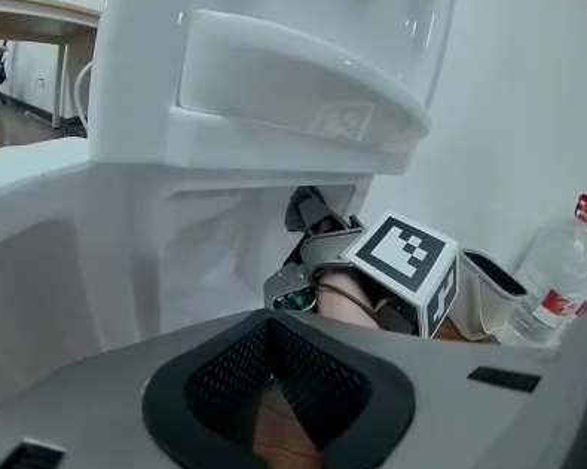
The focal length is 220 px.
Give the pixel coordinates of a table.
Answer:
(9, 6)

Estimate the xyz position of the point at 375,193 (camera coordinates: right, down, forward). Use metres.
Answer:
(0.272, -0.130, 0.715)

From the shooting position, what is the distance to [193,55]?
0.183 ft

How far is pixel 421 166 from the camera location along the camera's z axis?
0.637m

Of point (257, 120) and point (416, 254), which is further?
point (416, 254)

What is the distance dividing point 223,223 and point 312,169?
292 millimetres

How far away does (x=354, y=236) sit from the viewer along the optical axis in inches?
7.49

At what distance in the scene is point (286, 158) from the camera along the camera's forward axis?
0.108 metres

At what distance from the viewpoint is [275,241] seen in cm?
40.0

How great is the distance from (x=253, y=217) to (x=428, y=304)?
32.3 centimetres

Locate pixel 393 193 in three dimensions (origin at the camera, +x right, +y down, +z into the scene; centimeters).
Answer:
(32.7, -12.7, 69.8)

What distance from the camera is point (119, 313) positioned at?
114mm

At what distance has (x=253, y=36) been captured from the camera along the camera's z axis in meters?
0.054

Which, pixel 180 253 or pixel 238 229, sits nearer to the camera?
pixel 180 253

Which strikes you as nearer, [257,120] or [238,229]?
[257,120]

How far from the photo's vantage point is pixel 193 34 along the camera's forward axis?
51 mm

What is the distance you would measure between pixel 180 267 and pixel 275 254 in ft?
0.558

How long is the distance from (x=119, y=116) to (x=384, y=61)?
19.9cm
